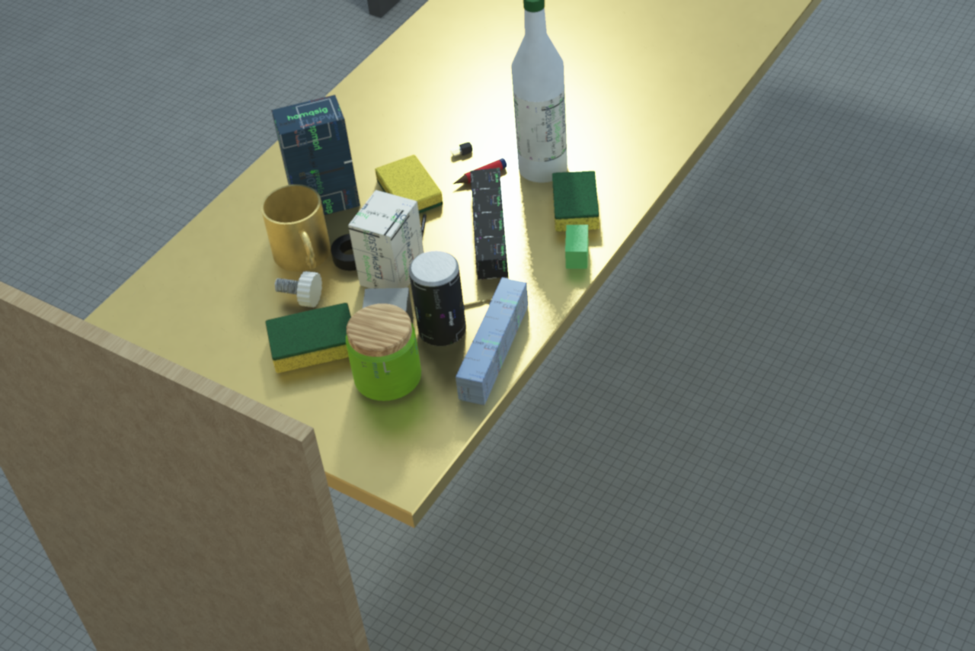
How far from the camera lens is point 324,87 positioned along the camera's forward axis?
3734mm

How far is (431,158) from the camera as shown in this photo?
2.151 meters

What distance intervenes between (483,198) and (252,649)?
705 millimetres

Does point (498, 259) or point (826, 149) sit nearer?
point (498, 259)

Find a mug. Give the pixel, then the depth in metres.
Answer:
(297, 237), 1.952 metres

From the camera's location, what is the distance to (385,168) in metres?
2.104

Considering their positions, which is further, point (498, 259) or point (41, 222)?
point (41, 222)

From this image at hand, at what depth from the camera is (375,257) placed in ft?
6.263

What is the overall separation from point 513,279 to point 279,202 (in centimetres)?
35.3

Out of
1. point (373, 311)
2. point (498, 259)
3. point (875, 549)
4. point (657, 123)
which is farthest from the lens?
point (875, 549)

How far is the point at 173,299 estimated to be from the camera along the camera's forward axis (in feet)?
6.486

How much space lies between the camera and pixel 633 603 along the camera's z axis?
2.575 meters

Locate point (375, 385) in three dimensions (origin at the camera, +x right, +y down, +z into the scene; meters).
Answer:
(-0.143, 0.077, 1.791)

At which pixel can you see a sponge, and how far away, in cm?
(575,200), 201.7 cm

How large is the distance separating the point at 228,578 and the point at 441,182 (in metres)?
0.694

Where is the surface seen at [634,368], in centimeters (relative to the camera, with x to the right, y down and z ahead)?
(31.1, 9.1, 297.0)

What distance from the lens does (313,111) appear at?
6.512ft

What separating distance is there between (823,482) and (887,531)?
15.8 cm

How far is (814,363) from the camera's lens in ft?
9.655
